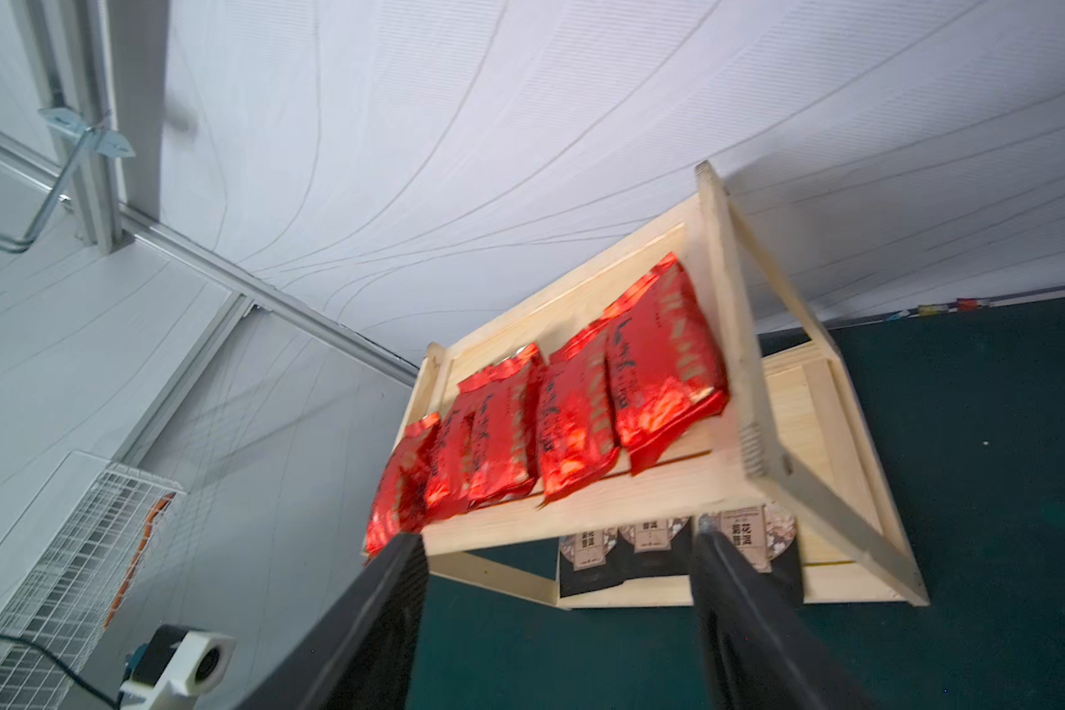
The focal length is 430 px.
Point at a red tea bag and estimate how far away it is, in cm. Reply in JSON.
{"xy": [663, 360], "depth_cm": 18.9}
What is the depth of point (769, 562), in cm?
31.7
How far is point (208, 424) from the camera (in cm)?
68.4
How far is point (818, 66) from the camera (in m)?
0.251
